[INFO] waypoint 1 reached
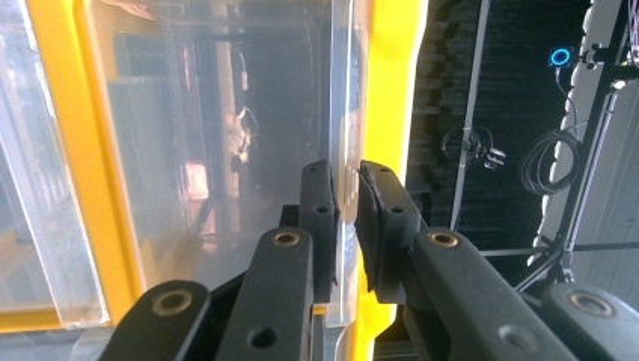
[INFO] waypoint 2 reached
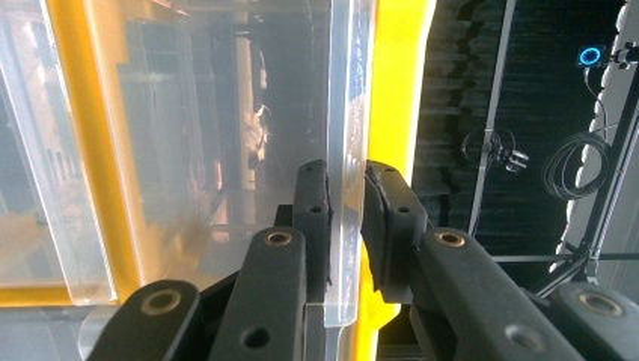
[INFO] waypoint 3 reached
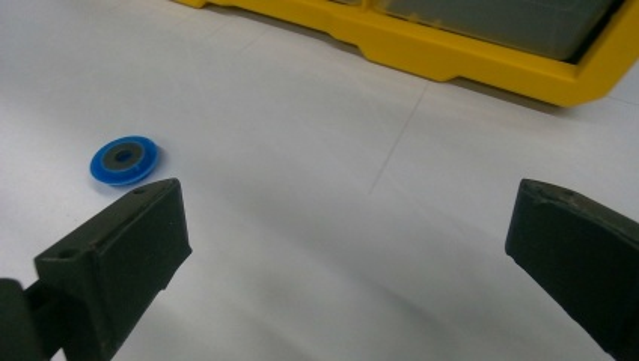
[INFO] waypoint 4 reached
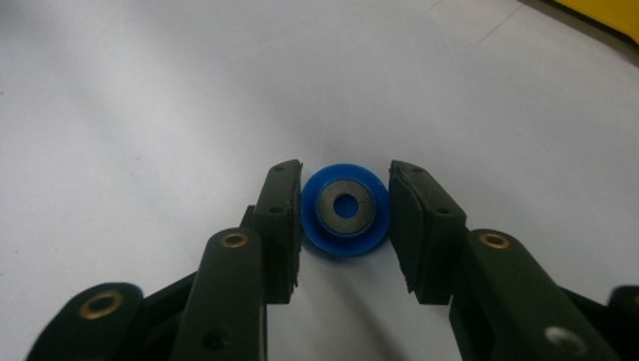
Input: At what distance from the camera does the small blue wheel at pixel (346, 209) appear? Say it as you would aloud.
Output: Nine centimetres.
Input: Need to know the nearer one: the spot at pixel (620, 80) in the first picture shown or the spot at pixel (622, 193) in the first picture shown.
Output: The spot at pixel (620, 80) in the first picture shown.
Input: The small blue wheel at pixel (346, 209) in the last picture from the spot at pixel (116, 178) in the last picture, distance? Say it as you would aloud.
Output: Nine centimetres.
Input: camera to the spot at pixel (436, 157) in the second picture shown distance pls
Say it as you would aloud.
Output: Two hundred eight centimetres.
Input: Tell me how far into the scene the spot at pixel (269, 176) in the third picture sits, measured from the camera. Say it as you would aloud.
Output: Fifteen centimetres.
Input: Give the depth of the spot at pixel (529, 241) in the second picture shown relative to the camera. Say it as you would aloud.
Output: Two hundred twenty-seven centimetres.
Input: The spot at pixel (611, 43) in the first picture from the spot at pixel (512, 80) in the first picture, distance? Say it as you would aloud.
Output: Ninety-six centimetres.
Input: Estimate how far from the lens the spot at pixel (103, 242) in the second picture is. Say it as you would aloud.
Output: Ten centimetres.
